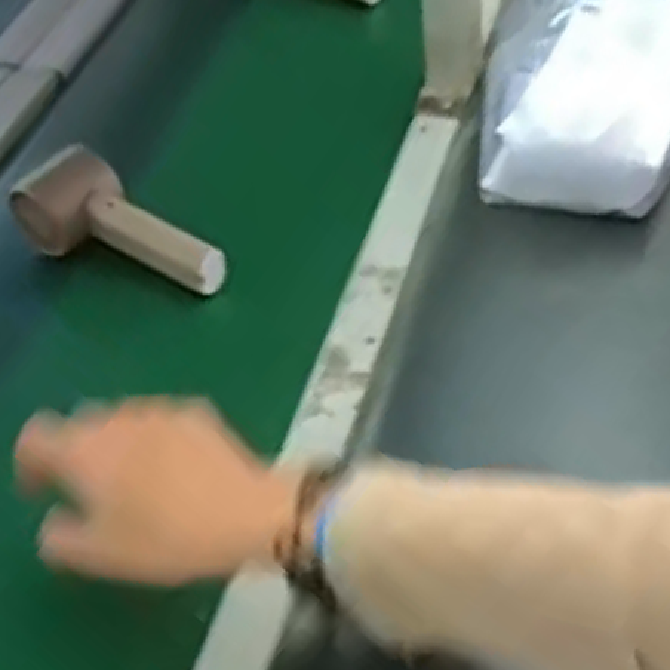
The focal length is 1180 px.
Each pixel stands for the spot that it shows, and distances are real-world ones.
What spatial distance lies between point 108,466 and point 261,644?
4.28 inches

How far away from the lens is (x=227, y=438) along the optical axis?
0.53 metres

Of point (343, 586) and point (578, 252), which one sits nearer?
point (343, 586)

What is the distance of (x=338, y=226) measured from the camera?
94.3cm

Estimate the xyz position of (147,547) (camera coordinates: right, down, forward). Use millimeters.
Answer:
(-83, 94, 516)

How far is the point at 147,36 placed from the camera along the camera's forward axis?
1003mm

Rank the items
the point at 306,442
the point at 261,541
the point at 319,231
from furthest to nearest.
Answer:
the point at 319,231 > the point at 306,442 > the point at 261,541

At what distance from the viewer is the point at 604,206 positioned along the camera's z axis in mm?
775

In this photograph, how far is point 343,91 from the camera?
0.98 metres

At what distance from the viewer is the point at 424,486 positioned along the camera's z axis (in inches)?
18.96

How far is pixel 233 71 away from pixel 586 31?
0.32m

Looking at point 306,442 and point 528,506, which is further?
point 306,442

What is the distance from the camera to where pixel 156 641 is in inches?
22.02

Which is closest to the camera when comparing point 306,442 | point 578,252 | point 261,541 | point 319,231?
point 261,541

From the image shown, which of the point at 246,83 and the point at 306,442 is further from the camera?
the point at 246,83

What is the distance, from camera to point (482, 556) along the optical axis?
0.45m

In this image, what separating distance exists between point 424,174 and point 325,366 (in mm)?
205

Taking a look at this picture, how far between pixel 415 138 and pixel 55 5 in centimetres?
38.1

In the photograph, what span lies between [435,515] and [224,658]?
0.459ft

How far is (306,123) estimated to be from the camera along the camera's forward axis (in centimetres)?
96.4

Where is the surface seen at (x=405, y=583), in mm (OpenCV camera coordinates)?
(28, 98, 463)

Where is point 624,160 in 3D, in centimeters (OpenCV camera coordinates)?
(18.3, -10.9, 76.0)

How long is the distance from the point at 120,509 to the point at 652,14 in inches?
21.83
